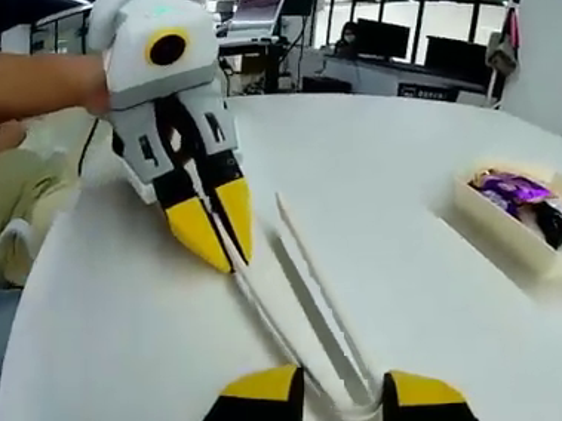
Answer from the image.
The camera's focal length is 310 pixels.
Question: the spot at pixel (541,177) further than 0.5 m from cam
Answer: no

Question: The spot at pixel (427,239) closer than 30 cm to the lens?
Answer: yes

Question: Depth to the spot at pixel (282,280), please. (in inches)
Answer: 6.8 in

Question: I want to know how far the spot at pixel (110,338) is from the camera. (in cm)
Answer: 13.3 cm

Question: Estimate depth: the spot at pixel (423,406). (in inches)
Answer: 2.8 in

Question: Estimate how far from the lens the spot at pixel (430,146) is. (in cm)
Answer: 40.0 cm

